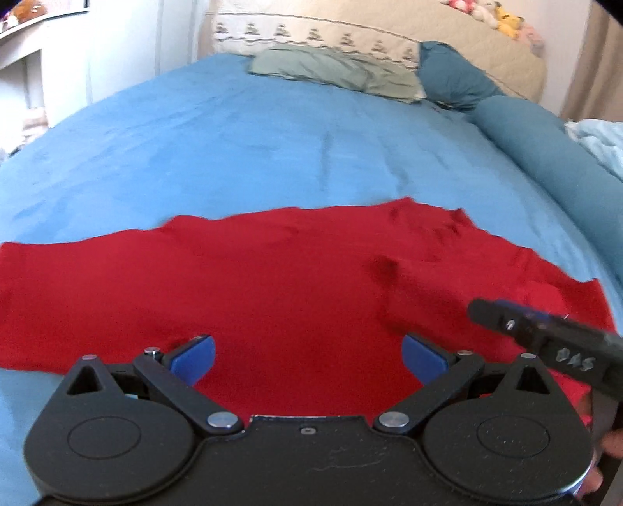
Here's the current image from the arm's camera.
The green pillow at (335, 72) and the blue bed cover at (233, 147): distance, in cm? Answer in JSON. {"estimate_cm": 73.6}
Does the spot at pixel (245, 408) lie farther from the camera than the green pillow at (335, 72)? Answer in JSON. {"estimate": false}
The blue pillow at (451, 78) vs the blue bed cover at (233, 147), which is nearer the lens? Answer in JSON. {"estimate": "blue bed cover"}
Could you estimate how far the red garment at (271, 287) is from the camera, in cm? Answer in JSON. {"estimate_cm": 21.3}
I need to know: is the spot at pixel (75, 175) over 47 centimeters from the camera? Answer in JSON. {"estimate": false}
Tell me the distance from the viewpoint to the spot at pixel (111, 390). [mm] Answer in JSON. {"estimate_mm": 65}
